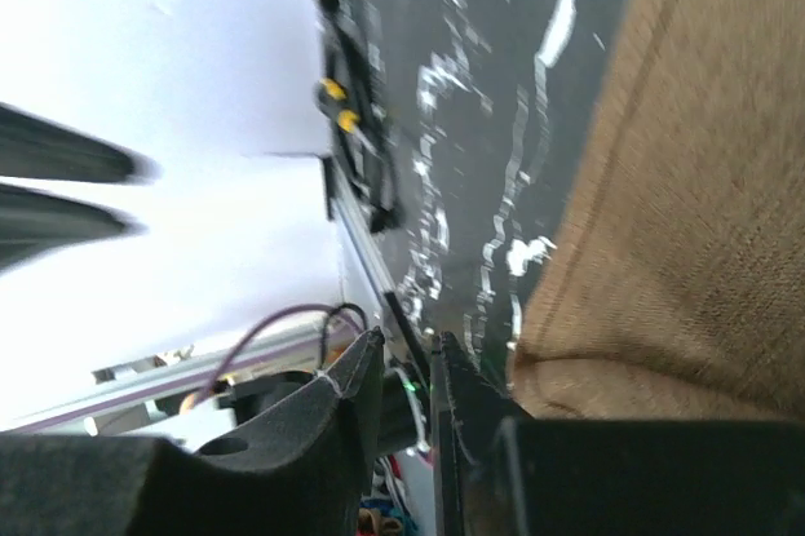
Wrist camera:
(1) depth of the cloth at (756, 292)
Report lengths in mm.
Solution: about 121 mm
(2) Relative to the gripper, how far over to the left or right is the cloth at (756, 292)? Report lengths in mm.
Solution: right by 78 mm
